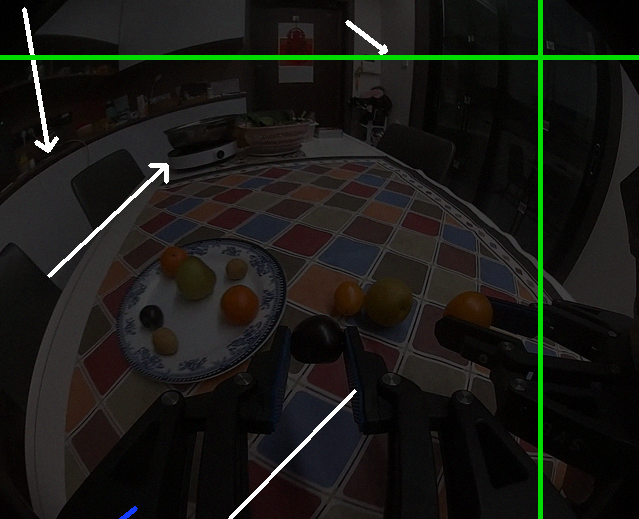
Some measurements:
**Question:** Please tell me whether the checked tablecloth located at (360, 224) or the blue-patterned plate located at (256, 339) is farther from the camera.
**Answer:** The checked tablecloth

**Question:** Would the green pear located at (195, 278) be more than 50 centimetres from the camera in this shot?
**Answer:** Nope

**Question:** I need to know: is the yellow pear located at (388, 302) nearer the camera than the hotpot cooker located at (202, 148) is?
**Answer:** Yep

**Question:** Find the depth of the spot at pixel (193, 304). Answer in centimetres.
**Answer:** 25.9 centimetres

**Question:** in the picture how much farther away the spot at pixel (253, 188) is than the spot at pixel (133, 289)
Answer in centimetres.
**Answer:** 25.0 centimetres

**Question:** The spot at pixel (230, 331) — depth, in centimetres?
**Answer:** 23.3 centimetres

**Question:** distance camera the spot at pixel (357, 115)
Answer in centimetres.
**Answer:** 195.6 centimetres

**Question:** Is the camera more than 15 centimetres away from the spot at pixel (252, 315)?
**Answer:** Yep

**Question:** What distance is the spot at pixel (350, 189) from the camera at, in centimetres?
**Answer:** 51.2 centimetres

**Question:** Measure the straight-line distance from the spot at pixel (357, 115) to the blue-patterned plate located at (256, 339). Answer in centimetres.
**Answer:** 235.5 centimetres

